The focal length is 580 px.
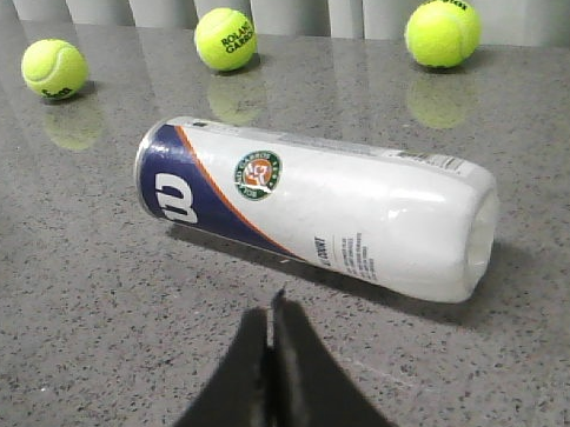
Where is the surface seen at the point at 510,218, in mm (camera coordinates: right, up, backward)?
(138, -3, -363)

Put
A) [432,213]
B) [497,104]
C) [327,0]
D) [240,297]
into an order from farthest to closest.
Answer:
1. [327,0]
2. [497,104]
3. [240,297]
4. [432,213]

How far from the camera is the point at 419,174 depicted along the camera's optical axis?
0.895 ft

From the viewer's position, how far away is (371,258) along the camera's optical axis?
0.27m

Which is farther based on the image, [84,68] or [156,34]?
[156,34]

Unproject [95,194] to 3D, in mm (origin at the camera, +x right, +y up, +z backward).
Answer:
(-151, 15, -458)

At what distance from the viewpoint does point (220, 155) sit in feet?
1.05

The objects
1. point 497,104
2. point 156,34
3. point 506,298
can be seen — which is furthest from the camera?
point 156,34

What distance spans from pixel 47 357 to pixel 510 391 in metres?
0.23

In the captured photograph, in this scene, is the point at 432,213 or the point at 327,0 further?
the point at 327,0

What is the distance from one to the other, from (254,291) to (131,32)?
63.6 centimetres

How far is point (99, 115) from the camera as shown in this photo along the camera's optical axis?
59.7 centimetres

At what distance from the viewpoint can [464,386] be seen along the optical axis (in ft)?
0.88

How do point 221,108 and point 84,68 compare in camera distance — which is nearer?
point 221,108

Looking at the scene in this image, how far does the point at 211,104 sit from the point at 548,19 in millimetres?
339

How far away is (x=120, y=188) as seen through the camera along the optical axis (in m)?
0.46

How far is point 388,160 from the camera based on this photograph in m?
0.28

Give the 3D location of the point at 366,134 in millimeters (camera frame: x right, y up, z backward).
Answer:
(68, 66, -482)

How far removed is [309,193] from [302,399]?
0.687ft

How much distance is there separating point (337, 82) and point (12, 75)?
1.450 ft

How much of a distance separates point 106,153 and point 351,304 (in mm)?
302

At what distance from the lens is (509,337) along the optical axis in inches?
11.30

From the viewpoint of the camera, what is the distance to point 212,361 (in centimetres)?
29.7
